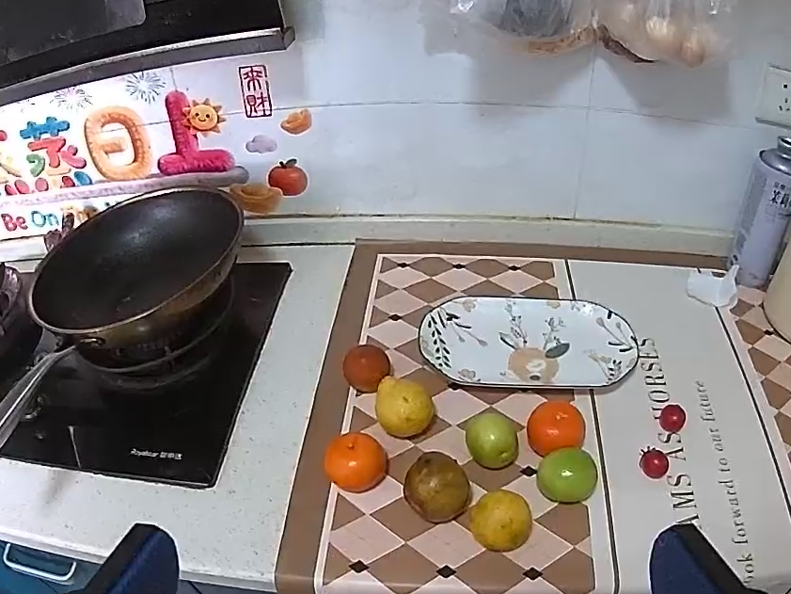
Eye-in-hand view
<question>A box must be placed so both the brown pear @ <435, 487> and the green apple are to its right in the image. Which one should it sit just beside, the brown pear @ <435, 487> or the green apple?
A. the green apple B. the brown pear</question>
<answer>B. the brown pear</answer>
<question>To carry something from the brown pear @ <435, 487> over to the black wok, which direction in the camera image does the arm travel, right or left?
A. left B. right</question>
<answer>A. left</answer>
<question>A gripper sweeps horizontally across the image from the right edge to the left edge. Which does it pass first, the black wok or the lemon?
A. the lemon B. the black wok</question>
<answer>A. the lemon</answer>
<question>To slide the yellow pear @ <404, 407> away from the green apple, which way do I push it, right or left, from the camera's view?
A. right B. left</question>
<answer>B. left</answer>
